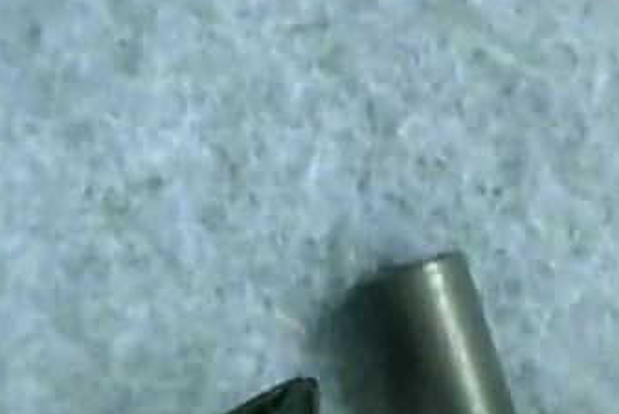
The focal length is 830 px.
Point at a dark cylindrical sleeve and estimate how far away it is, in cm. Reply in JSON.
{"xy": [447, 376], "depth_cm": 12.0}
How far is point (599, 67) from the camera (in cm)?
13.7
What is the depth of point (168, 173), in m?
0.133
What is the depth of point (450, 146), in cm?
13.5
